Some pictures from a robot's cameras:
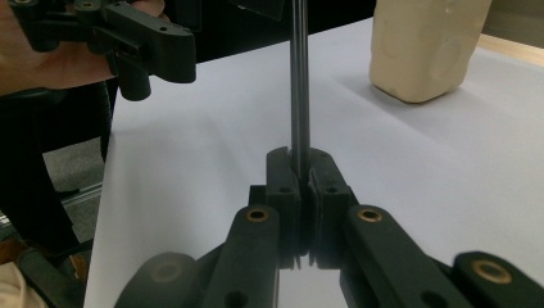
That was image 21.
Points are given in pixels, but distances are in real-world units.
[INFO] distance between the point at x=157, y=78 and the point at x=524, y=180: 48.0 cm
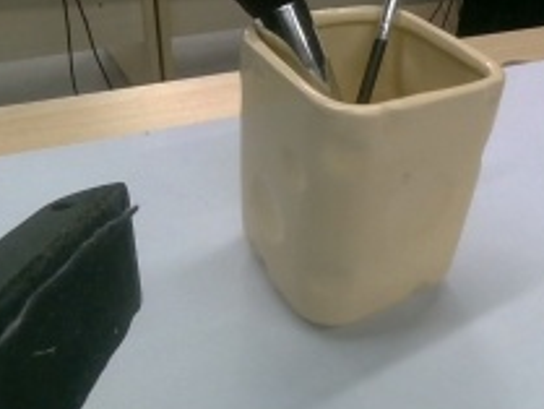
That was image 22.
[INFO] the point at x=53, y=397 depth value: 7.2 cm
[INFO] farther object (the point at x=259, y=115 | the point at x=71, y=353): The point at x=259, y=115
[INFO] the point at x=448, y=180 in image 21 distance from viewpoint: 21.7 cm
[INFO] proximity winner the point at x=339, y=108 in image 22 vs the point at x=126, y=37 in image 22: The point at x=339, y=108 in image 22
